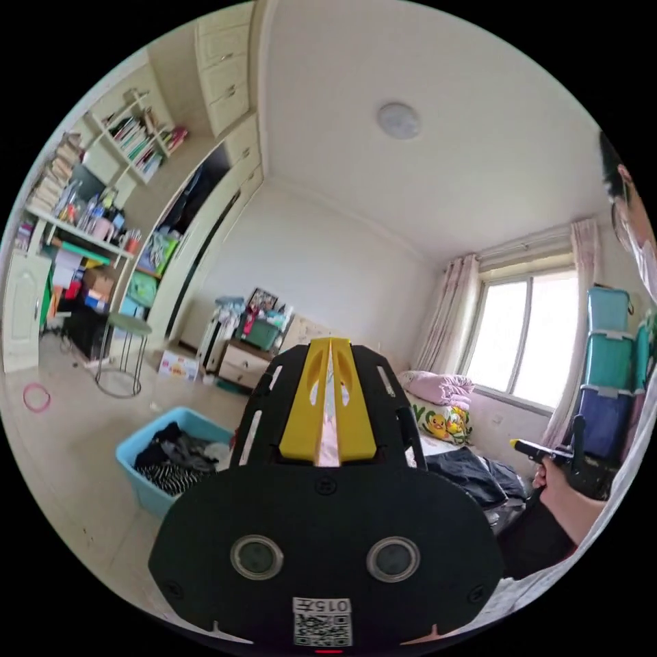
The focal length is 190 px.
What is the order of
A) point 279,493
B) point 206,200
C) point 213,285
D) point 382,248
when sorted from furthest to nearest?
point 382,248
point 213,285
point 206,200
point 279,493

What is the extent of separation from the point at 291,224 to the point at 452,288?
256.3 centimetres

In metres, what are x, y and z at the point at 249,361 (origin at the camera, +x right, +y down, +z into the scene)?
(-0.868, 0.270, 1.921)

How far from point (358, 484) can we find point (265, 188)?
3349mm

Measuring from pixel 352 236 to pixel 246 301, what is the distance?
5.993ft

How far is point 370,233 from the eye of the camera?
277.7 centimetres

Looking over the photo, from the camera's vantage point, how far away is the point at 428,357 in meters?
2.550

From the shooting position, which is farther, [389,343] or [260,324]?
[389,343]

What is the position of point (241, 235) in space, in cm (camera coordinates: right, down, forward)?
(-125.2, -140.0, 231.0)

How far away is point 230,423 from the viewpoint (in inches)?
53.95

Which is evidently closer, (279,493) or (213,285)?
(279,493)

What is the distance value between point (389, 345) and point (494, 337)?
1.565 metres

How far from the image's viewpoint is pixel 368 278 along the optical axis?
280.6cm

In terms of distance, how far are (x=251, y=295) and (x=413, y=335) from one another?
258.7 centimetres

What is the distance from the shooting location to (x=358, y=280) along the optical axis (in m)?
2.772

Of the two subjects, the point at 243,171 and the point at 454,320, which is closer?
the point at 243,171

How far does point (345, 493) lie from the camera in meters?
0.043

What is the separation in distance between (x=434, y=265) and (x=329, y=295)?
6.746 ft

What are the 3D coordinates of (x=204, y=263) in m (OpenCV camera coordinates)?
(-1.579, -0.896, 1.985)

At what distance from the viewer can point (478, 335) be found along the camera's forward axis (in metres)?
2.204

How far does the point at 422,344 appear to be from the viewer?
284.1cm

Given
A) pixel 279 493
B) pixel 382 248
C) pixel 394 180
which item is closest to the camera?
pixel 279 493

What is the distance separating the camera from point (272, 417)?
7.2cm
